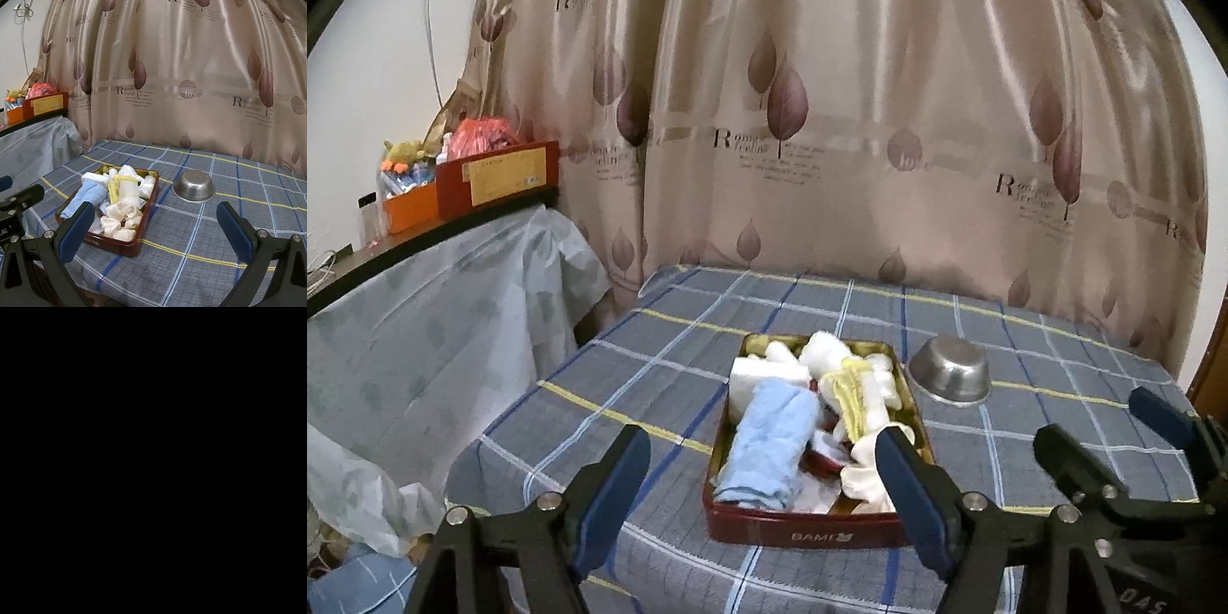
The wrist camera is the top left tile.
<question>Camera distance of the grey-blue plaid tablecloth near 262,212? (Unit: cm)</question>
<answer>Approximately 29.2 cm.</answer>
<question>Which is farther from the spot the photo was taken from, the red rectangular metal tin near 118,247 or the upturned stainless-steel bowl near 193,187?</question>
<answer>the upturned stainless-steel bowl</answer>
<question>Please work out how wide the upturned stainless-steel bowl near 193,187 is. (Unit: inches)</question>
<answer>Roughly 4.6 in.</answer>
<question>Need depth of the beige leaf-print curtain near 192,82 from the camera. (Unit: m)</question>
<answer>0.502 m.</answer>
